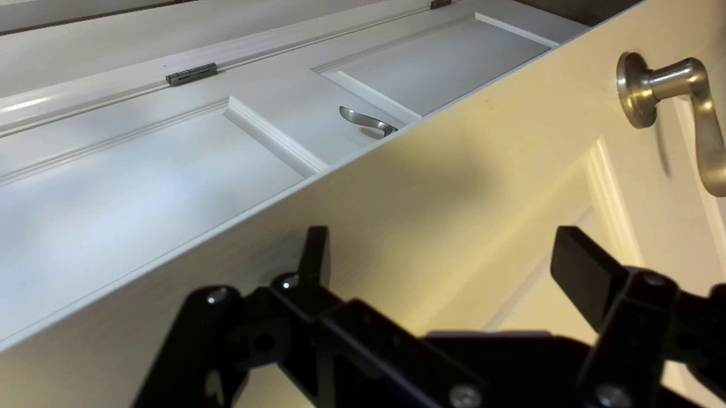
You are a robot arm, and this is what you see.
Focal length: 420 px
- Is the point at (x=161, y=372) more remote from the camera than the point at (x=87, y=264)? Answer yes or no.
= No
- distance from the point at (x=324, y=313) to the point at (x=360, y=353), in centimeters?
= 1.6
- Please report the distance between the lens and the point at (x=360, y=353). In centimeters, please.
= 8.3
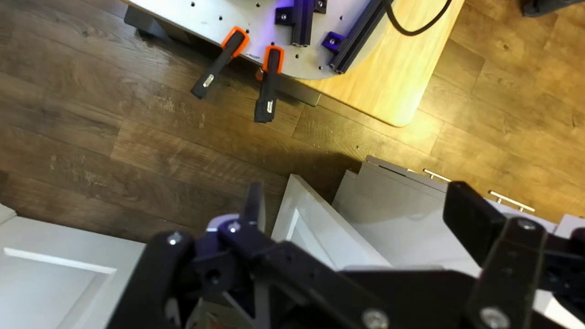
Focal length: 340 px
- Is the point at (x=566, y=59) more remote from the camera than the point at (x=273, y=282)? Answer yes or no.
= Yes
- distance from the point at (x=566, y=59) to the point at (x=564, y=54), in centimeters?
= 2.5
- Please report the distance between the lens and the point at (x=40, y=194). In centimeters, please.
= 113.7
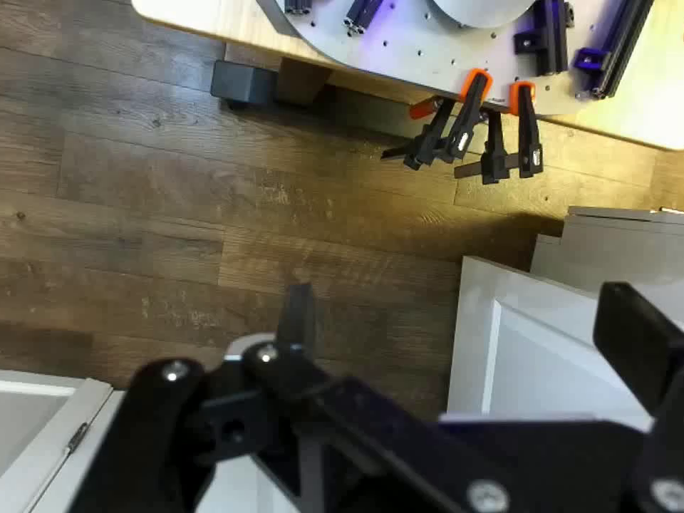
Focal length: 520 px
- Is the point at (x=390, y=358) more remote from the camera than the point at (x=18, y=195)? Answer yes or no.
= Yes
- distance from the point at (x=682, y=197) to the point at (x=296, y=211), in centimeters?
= 114.3
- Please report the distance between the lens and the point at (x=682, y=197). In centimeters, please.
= 151.1
